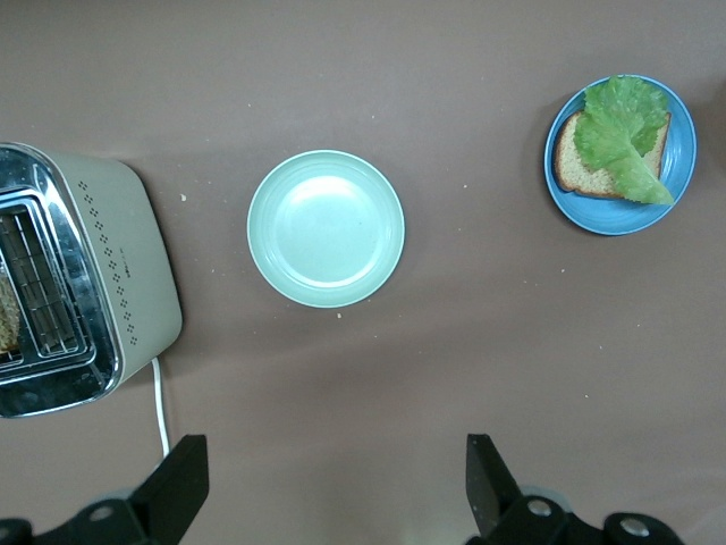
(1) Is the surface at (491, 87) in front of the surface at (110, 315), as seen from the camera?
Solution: nope
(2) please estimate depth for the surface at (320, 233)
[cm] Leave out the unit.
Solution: 57.4
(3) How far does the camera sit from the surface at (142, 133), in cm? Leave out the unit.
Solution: 54.9
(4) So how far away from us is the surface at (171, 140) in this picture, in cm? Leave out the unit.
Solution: 55.2
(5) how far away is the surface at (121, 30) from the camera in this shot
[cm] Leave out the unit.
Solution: 52.7
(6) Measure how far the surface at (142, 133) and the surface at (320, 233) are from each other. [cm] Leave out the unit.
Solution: 25.5
